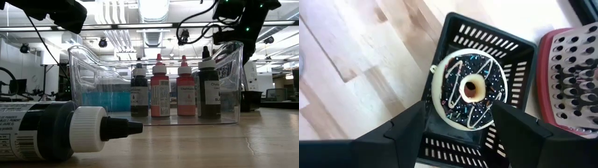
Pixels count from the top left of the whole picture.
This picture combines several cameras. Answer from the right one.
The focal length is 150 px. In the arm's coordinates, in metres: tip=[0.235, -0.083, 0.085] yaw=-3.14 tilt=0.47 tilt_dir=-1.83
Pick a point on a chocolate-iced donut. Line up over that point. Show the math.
Chocolate-iced donut: at (469, 88)
Spot straight below the gripper: (455, 105)
Offset right in the image ≈ 0.018 m
Offset up in the image ≈ 0.016 m
Image right, in the arm's axes = (cos(yaw), sin(yaw)) = (cos(-3.14), sin(-3.14)) = (-1.000, -0.002)
Image up, in the arm's axes = (-sin(yaw), cos(yaw)) = (0.002, -1.000)
Move = offset right * image right + offset up * image up = 0.018 * (-1.000, -0.002) + 0.016 * (0.002, -1.000) = (-0.018, -0.016) m
Target = tip + move = (0.235, -0.083) + (-0.018, -0.016) = (0.217, -0.099) m
Length of the move = sqrt((-0.018)^2 + (-0.016)^2) = 0.024 m
Lined up to begin with (within 0.02 m)? 0.024 >= 0.02, so no
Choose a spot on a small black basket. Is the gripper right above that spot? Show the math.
Small black basket: at (518, 51)
Spot straight below the gripper: (455, 105)
Offset right in the image ≈ 0.088 m
Offset up in the image ≈ 0.065 m
Image right, in the arm's axes = (cos(yaw), sin(yaw)) = (cos(-3.14), sin(-3.14)) = (-1.000, -0.002)
Image up, in the arm's axes = (-sin(yaw), cos(yaw)) = (0.002, -1.000)
Move = offset right * image right + offset up * image up = 0.088 * (-1.000, -0.002) + 0.065 * (0.002, -1.000) = (-0.088, -0.065) m
Target = tip + move = (0.235, -0.083) + (-0.088, -0.065) = (0.147, -0.148) m
Length of the move = sqrt((-0.088)^2 + (-0.065)^2) = 0.109 m
Lined up (within 0.02 m)? 0.109 >= 0.02, so no
